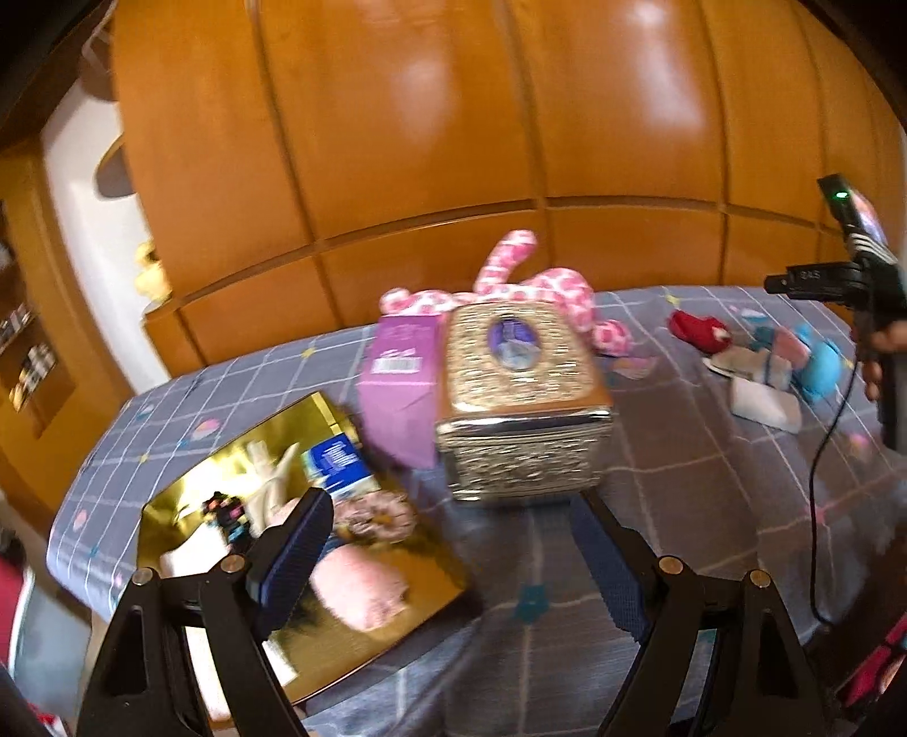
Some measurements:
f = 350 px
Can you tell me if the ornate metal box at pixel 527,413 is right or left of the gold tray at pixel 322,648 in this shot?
right
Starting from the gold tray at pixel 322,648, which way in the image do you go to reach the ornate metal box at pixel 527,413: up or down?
up
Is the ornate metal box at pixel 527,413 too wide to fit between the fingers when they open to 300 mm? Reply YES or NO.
NO
